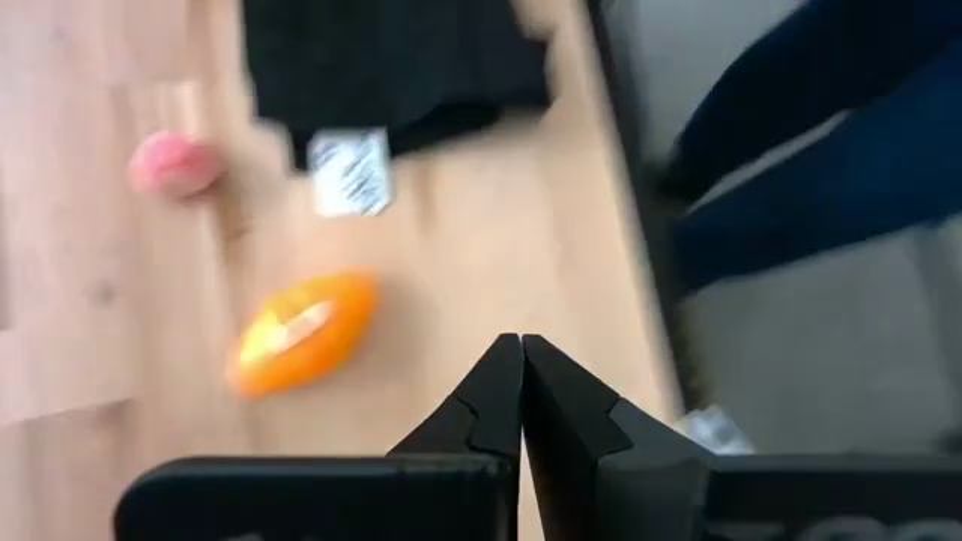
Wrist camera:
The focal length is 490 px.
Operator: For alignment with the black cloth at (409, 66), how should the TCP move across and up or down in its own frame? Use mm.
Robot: Aligning the claw with the black cloth at (409, 66) in the gripper's own frame takes 52 mm to the left and 72 mm up.
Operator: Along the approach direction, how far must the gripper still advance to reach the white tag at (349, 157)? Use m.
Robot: 0.165 m or so.
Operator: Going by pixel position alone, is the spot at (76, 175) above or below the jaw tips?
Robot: The spot at (76, 175) appears above the jaw tips in the photo.
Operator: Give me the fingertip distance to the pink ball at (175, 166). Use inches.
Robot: The fingertips are 7.6 in from the pink ball at (175, 166).
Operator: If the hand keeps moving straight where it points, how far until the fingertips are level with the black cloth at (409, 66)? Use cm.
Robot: About 19.4 cm, forward only.
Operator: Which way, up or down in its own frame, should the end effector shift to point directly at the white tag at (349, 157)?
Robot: For pointing at the white tag at (349, 157), the required vertical shift in the tool frame is up.
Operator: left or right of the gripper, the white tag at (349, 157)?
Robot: Going by the photo, left.
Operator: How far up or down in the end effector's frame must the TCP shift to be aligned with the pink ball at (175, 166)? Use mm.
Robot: In the gripper's own frame, the vertical correction needed to align with the pink ball at (175, 166) is 28 mm up.
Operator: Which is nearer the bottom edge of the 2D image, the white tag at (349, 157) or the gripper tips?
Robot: The gripper tips are nearer the bottom of the 2D image than the white tag at (349, 157).
